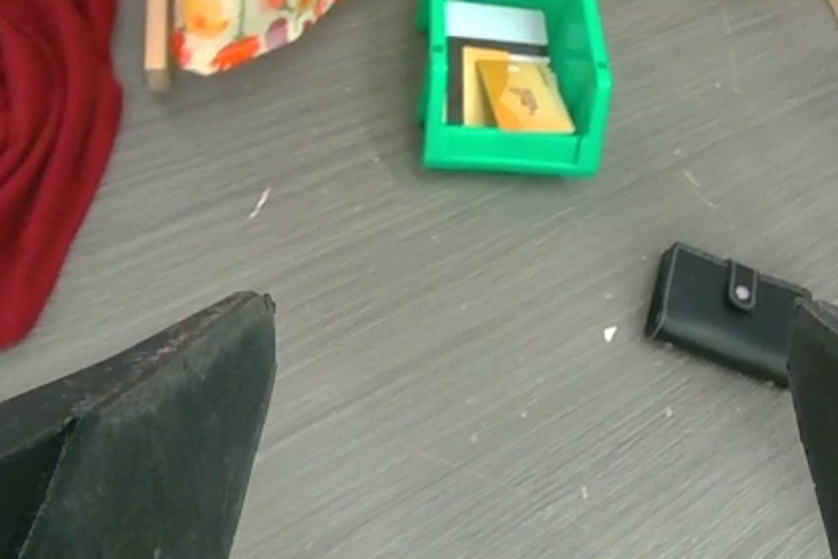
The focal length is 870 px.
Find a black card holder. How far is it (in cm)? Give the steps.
Position in the image: (724, 306)
Endpoints: (711, 358), (742, 266)
Span in pixels = sqrt((742 - 711)**2 + (358 - 266)**2) = 97 px
Actual span ~ 6.6 cm
Depth = focal length * actual span / span in pixels = 870 * 6.6 / 97 = 59.2 cm
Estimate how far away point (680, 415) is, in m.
0.552
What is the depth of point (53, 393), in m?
0.097
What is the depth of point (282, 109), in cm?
59.7
